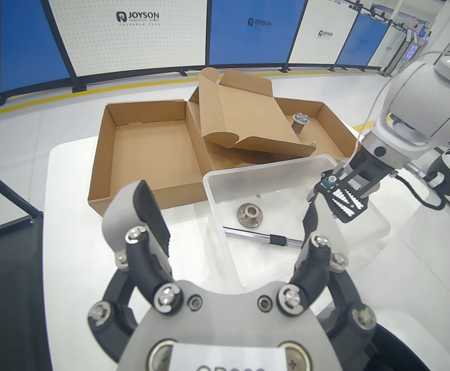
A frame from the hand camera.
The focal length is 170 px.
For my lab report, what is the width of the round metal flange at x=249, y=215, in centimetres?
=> 5.8 centimetres
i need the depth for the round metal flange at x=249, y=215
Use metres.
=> 0.351 metres
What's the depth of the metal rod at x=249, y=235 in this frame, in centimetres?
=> 33.7 centimetres
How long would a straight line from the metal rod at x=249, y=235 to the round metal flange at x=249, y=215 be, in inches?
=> 1.5 inches
